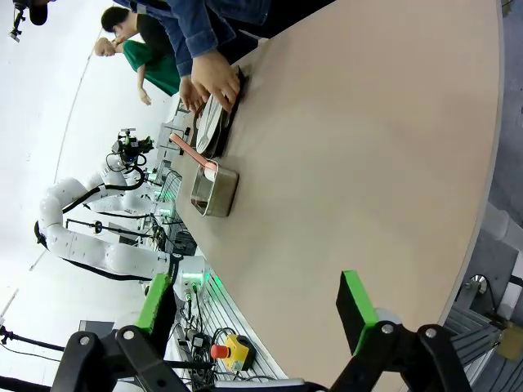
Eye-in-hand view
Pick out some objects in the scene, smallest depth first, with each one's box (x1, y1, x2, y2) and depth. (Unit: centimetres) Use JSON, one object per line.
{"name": "metal container", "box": [190, 161, 239, 217], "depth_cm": 62.5}
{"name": "black tray", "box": [191, 69, 248, 159], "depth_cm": 84.0}

